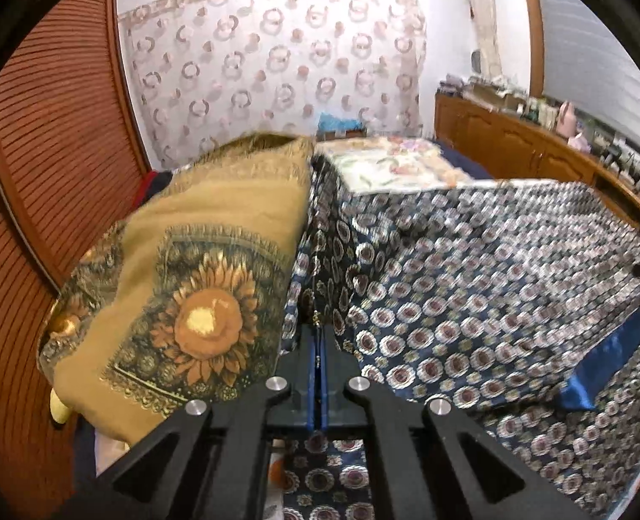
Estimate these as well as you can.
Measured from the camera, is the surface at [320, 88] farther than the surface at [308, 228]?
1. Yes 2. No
1
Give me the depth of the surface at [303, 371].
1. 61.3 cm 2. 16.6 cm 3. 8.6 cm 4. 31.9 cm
3
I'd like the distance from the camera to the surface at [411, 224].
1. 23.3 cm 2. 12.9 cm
1
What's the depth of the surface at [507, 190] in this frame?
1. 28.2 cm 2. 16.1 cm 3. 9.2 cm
1
